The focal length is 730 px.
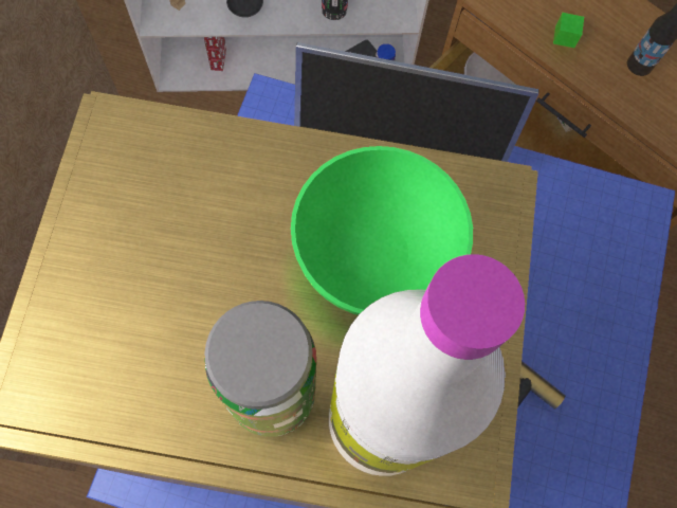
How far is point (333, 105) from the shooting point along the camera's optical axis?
43.38 inches

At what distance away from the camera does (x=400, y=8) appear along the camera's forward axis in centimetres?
207.5

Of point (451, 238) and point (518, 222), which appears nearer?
point (451, 238)

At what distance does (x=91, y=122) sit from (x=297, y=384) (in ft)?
1.039

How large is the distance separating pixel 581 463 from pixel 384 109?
58.8 cm

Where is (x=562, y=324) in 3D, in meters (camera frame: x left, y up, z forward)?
(-0.342, -0.108, 1.115)

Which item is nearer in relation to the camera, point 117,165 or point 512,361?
point 512,361

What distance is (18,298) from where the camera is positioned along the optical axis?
1.724 feet

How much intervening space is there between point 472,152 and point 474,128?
0.192ft

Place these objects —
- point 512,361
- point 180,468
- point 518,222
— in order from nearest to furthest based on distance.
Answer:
1. point 180,468
2. point 512,361
3. point 518,222

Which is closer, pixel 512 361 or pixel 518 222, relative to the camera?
pixel 512 361

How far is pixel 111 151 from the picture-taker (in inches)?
22.35

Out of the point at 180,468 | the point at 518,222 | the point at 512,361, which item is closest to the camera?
the point at 180,468

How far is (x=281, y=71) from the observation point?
231.3cm

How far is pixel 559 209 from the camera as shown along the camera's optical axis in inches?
46.44

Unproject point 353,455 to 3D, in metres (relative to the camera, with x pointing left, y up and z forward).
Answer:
(-0.009, -0.121, 0.437)

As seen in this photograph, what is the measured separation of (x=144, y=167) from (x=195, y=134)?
0.047 metres

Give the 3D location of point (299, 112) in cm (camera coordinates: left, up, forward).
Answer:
(6.0, 21.9, 113.3)

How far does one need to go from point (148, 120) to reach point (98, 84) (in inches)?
35.24

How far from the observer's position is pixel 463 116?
106.8 cm

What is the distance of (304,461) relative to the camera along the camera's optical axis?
496 mm

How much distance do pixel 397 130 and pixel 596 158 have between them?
36.05 inches

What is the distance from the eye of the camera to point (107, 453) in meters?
0.493
